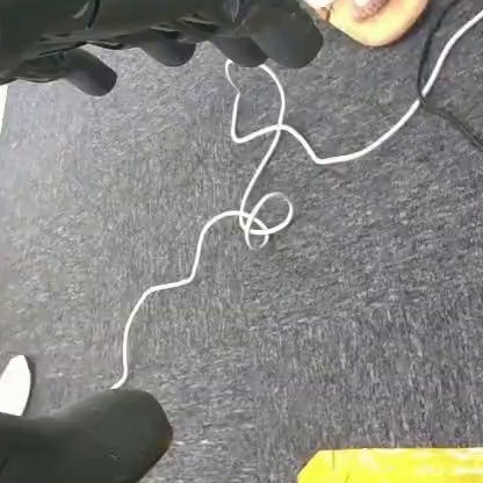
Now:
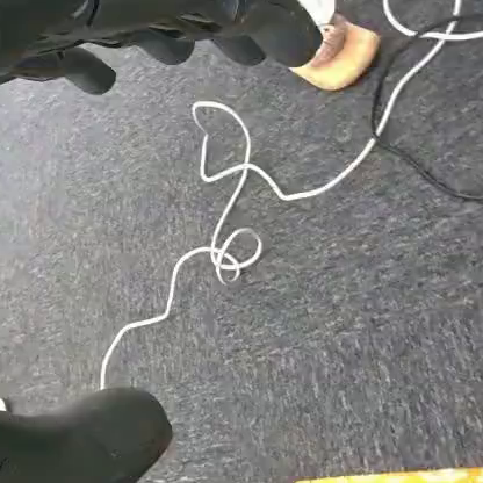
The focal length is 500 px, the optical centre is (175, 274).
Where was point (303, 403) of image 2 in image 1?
[329, 373]
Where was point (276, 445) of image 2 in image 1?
[300, 414]
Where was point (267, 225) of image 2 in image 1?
[299, 190]
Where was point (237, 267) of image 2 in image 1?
[266, 233]
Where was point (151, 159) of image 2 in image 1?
[179, 118]
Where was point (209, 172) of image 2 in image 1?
[240, 132]
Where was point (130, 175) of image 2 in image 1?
[157, 135]
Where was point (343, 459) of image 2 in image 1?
[368, 431]
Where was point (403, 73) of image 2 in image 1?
[456, 28]
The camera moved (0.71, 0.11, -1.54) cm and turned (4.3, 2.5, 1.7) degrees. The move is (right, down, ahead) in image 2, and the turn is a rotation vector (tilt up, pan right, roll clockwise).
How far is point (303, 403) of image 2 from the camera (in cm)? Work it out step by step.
In image 1: (329, 373)
Lens distortion: small
Without the rotation = (329, 373) rotated by (-4.3, -2.5, -1.7) degrees = (311, 407)
Parallax in x = 311 - 303 = 8 px, too small to triangulate
Depth ≈ 63.2 cm
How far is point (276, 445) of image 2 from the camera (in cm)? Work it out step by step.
In image 1: (300, 414)
Lens distortion: small
Without the rotation = (300, 414) rotated by (-4.3, -2.5, -1.7) degrees = (284, 450)
Parallax in x = 284 - 276 = 8 px, too small to triangulate
Depth ≈ 64.0 cm
